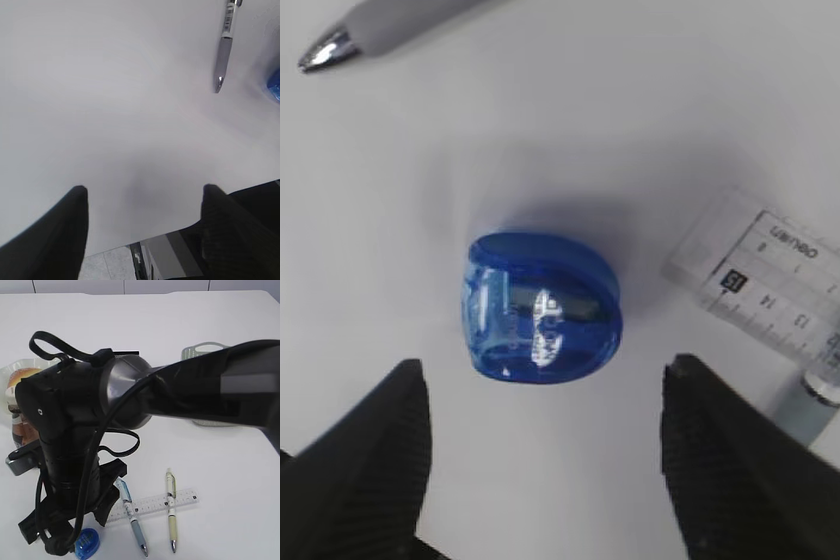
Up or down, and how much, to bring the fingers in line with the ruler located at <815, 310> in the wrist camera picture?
0.1 inches up.
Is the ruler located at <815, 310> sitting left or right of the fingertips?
From what I can see, right.
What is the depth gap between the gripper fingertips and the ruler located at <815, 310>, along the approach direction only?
Approximately 0.8 inches.
